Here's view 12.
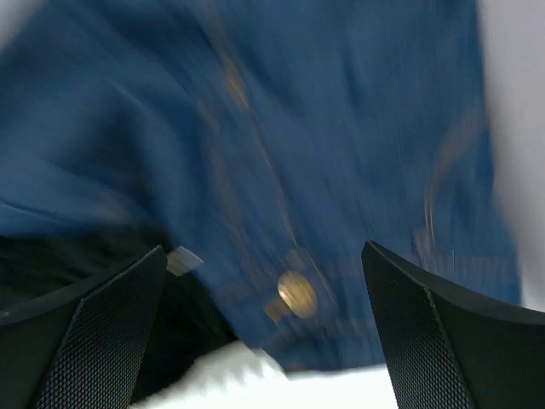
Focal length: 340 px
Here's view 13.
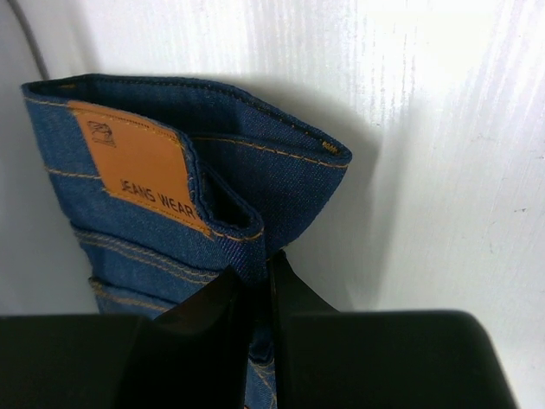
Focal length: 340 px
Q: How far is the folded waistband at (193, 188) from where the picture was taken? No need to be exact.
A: 140 mm from the camera.
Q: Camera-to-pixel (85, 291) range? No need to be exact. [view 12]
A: It's about 91 mm away.
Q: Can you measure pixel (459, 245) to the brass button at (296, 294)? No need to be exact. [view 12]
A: Estimated: 112 mm.
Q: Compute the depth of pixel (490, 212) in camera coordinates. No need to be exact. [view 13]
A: I'd say 113 mm.
